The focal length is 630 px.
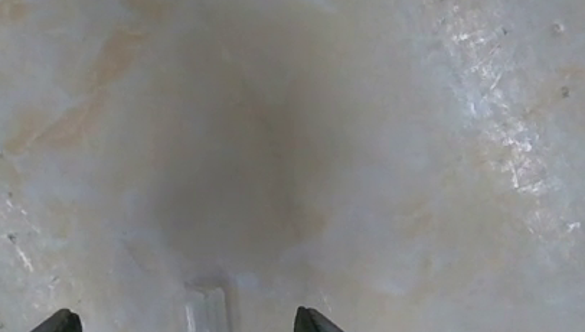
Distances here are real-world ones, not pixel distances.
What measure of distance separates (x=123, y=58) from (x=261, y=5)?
0.123ft

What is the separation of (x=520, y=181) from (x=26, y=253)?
13.6 centimetres

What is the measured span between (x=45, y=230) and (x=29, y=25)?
0.056 m

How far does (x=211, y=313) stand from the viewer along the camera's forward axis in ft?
0.576

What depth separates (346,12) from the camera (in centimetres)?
15.6

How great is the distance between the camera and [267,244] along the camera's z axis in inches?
6.69

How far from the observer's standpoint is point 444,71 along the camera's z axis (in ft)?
0.521

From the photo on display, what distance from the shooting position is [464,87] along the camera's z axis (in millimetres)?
160

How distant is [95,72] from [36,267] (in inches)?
2.38

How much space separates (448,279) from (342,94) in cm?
5.7

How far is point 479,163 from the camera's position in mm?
164

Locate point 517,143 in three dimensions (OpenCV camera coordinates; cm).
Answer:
(5.4, -0.5, 16.2)

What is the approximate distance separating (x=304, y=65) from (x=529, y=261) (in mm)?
77

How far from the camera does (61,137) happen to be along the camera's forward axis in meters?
0.164

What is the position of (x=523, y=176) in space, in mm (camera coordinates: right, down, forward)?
(57, 3, 164)

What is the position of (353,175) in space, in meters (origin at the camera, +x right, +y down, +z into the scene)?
(0.015, 0.003, 0.165)

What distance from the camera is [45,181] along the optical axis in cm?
16.7

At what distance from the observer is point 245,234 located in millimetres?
170
